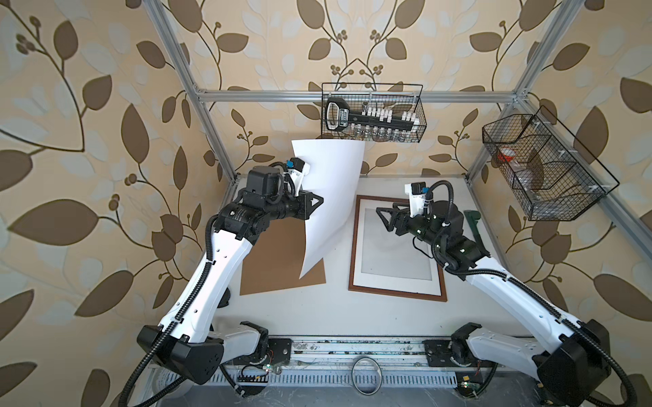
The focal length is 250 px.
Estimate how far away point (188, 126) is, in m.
0.92
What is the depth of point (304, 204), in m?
0.58
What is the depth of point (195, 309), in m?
0.40
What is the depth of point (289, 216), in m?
0.59
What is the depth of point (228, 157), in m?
1.19
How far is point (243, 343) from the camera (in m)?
0.59
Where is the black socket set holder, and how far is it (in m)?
(339, 115), 0.862 m
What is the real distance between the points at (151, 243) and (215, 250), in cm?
45.2
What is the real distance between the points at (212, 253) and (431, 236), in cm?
48.5
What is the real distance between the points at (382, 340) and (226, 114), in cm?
101.2
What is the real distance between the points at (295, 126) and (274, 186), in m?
0.59
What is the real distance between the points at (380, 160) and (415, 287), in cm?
60.0
